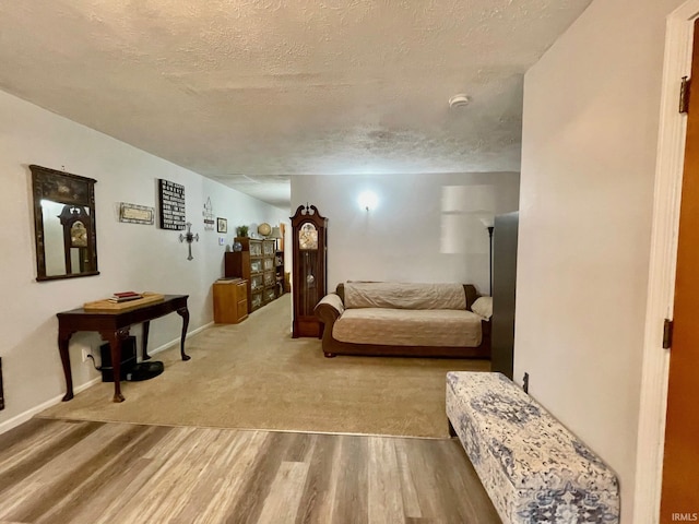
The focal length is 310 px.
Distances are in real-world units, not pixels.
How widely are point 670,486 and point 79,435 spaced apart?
3.21 metres

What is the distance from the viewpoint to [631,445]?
1118 millimetres

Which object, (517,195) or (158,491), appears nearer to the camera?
(158,491)

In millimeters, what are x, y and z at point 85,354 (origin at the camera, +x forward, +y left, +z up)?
(2869, 2460, -861)

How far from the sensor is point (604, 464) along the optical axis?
1.24 metres

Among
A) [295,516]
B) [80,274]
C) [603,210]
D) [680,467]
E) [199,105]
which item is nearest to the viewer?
[680,467]

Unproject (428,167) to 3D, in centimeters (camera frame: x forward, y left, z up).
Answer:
(421, -108, 129)

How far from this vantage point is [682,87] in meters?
0.96

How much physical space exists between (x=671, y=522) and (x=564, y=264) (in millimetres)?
979

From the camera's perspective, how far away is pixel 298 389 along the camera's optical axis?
2.90m

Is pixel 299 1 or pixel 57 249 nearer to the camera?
pixel 299 1

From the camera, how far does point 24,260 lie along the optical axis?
232cm

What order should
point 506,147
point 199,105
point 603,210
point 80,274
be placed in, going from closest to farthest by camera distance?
point 603,210
point 199,105
point 80,274
point 506,147

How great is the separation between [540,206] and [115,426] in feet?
10.6

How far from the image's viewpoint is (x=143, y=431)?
2209 millimetres

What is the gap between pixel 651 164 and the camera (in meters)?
1.04

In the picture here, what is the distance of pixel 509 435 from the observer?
1.44m

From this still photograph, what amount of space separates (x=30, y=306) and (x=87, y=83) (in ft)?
5.62

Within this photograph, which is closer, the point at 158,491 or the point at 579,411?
the point at 579,411

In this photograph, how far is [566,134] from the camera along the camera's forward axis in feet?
4.89

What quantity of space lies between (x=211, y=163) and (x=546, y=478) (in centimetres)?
432

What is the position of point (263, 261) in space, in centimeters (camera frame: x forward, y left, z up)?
(662, 185, 1)

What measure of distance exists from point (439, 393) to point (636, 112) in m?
2.44
